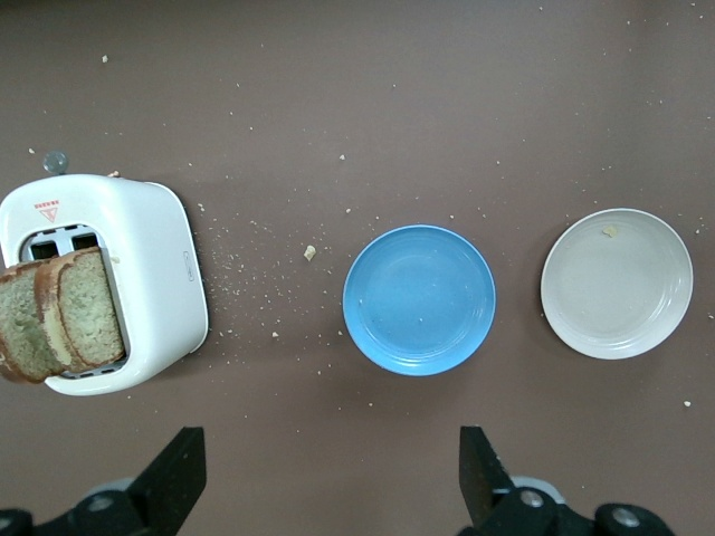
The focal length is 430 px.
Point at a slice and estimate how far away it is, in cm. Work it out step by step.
Location: (73, 296)
Edges: (63, 256), (90, 368)
Span in the image = sqrt((90 - 63)^2 + (368 - 256)^2) = 115 px
Physical span ≈ 10.0 cm
Distance = focal length * physical span / span in the image = 430 * 10.0 / 115 = 37.4 cm
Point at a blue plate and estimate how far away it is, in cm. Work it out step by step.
Location: (418, 295)
Edges: (343, 300), (495, 300)
Span in the image = 495 - 343 = 152 px
Physical span ≈ 19.7 cm
Distance = focal length * physical span / span in the image = 430 * 19.7 / 152 = 55.7 cm
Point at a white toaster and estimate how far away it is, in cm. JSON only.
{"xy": [60, 214], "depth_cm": 41.3}
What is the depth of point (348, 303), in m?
0.562
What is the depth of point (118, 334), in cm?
43.3
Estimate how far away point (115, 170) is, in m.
0.567
